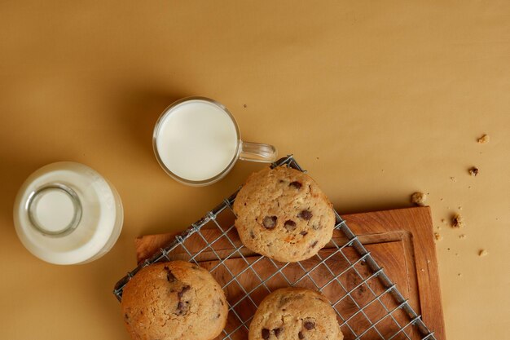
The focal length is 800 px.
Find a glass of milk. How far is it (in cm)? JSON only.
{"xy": [203, 141], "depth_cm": 71.9}
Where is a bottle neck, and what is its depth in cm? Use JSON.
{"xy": [54, 209], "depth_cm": 65.2}
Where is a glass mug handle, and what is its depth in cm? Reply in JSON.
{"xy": [257, 152], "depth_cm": 69.9}
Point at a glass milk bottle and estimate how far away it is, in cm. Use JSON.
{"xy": [68, 214], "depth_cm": 65.3}
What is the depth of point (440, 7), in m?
0.76
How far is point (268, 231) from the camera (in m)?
0.68
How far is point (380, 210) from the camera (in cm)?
73.5
